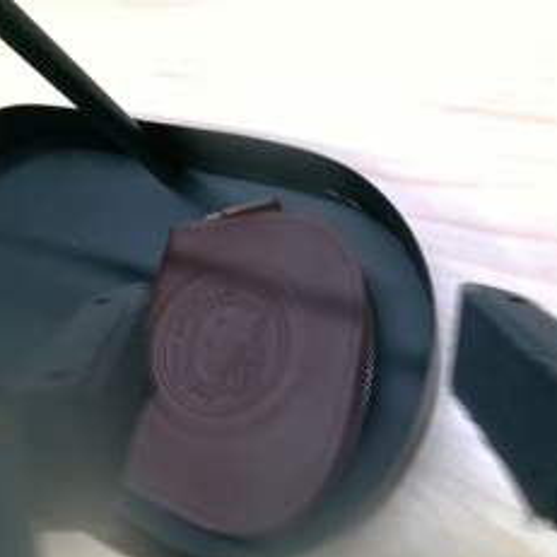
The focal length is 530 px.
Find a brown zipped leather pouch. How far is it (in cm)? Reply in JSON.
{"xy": [256, 362], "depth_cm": 17.3}
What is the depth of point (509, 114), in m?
0.20
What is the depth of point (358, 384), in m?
0.16
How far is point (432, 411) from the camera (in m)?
0.17
